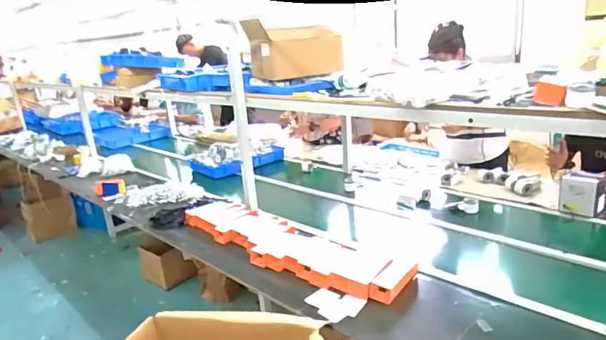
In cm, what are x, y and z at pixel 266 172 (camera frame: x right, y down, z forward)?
(-23.5, 1.6, 284.1)

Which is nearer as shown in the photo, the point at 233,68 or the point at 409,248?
the point at 233,68

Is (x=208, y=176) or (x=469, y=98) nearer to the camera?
(x=469, y=98)

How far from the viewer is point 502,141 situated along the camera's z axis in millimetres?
2276

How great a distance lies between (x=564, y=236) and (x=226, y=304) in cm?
183.5

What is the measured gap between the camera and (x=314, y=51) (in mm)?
1844

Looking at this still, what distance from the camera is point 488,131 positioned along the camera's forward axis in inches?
87.08

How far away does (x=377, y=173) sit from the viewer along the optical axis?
2.379 meters

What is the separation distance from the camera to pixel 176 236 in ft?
6.172

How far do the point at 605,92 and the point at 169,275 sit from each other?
2496mm

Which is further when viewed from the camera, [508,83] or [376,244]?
[376,244]

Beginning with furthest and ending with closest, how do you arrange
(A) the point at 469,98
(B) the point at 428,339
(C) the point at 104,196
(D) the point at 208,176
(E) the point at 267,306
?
(D) the point at 208,176, (C) the point at 104,196, (E) the point at 267,306, (A) the point at 469,98, (B) the point at 428,339

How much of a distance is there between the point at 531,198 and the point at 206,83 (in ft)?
5.187

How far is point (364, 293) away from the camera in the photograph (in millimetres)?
1289

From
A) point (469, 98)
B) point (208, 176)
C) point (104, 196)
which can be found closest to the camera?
point (469, 98)

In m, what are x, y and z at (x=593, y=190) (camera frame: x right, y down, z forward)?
(1.073, 0.075, 1.609)

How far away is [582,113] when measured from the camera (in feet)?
3.378

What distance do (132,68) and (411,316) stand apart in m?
2.264

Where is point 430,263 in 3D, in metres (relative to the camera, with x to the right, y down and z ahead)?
(0.691, 0.505, 2.358)

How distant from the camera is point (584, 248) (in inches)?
65.43

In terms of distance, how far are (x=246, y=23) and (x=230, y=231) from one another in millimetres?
857

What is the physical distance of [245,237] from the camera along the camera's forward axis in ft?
5.393

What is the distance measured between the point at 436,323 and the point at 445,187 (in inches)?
39.01
